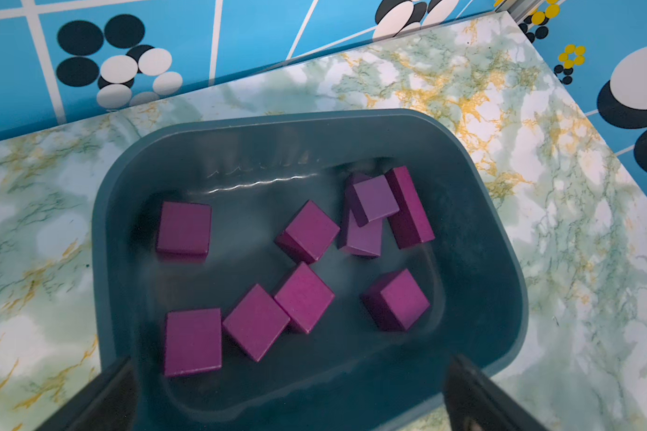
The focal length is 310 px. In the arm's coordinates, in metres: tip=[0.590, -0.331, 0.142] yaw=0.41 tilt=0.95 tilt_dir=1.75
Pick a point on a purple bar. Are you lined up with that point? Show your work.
Purple bar: at (258, 319)
Where the gripper would land, going straight down: (226, 362)
Error right in the image ≈ 0.013 m
Error up in the image ≈ 0.022 m
Image right, in the arm's axes = (cos(yaw), sin(yaw)) = (cos(0.41), sin(0.41)) = (0.917, 0.399)
Image up, in the arm's axes = (-sin(yaw), cos(yaw)) = (-0.399, 0.917)
Move = error right * image right + error up * image up = 0.013 * (0.917, 0.399) + 0.022 * (-0.399, 0.917) = (0.003, 0.025) m
New position = tip + move = (0.590, -0.331) + (0.003, 0.025) = (0.593, -0.306) m
Length of the move = sqrt(0.003^2 + 0.025^2) = 0.025 m
Lined up (within 0.02 m)? 0.025 >= 0.02, so no
